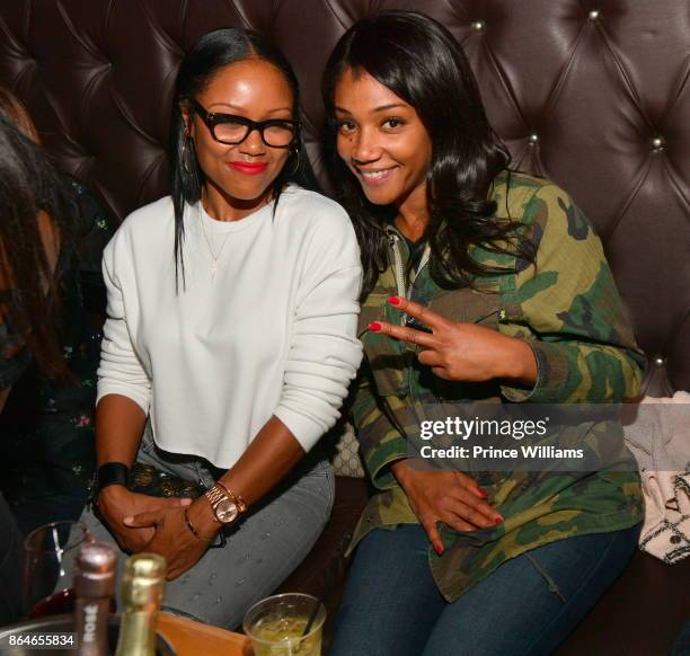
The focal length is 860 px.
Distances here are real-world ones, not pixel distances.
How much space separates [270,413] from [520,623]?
1.82ft

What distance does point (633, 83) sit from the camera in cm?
165

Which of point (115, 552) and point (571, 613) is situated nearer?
point (115, 552)

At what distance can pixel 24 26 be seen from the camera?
216 centimetres

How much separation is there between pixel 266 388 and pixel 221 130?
0.46 metres

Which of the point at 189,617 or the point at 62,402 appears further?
the point at 62,402

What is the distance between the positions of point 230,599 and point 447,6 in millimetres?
1209

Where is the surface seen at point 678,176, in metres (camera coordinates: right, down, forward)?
(0.65, -0.29, 1.67)

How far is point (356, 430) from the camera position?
174 centimetres

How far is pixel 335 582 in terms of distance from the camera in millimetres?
1600

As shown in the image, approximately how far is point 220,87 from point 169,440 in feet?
2.12

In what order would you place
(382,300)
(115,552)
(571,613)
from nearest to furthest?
(115,552)
(571,613)
(382,300)

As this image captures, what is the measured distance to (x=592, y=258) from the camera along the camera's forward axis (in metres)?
1.47

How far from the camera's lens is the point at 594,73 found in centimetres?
167

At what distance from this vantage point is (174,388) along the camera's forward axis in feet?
5.19

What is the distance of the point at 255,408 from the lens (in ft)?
5.07

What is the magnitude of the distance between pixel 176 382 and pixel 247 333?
17 cm

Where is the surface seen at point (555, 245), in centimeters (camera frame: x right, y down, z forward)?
(36, -14, 146)

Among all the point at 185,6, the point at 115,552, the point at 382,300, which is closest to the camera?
the point at 115,552

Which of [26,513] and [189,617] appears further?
[26,513]

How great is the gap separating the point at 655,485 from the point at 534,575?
1.28 ft

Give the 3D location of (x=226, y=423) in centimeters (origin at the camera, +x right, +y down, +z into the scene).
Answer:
(-22, 17, 156)

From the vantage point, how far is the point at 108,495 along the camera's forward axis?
1.54 metres
